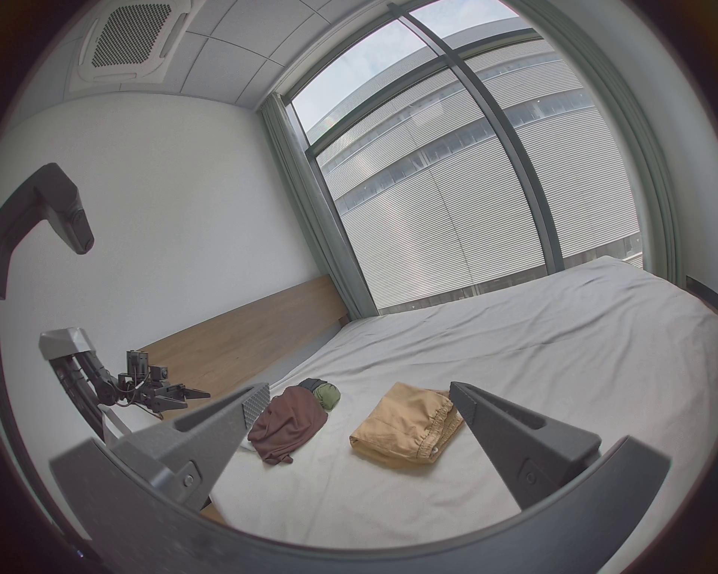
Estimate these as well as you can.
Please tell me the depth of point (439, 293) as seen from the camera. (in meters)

1.38 m

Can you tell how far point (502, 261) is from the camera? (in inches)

44 in

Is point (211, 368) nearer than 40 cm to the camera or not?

no

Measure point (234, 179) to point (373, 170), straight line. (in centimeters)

111 cm

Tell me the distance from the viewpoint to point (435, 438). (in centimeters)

34 cm

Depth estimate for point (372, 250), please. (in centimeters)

157 cm

